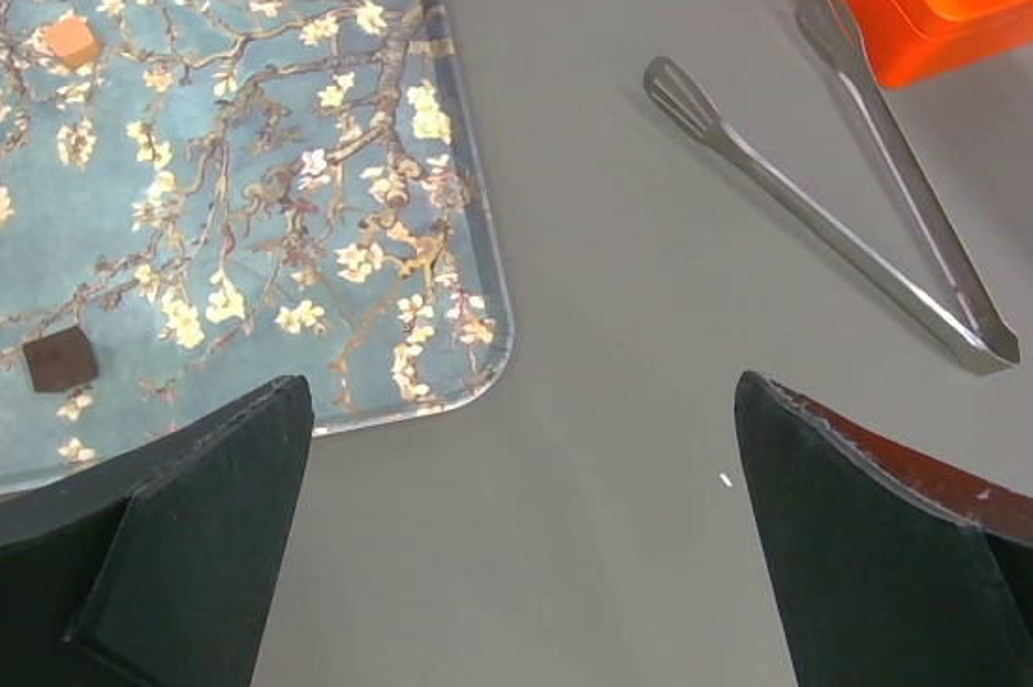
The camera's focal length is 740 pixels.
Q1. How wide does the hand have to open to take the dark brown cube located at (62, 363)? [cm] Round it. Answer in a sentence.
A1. The real-world width of the dark brown cube located at (62, 363) is close to 3 cm.

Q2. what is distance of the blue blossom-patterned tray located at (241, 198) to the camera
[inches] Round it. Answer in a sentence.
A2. Seen from the camera, the blue blossom-patterned tray located at (241, 198) lies at a depth of 16 in.

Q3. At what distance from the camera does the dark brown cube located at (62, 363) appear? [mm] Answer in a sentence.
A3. Looking through the camera, the dark brown cube located at (62, 363) is about 353 mm away.

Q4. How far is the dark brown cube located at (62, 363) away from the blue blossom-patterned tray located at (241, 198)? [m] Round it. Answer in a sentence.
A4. As the crow flies, the dark brown cube located at (62, 363) to the blue blossom-patterned tray located at (241, 198) is 0.12 m.

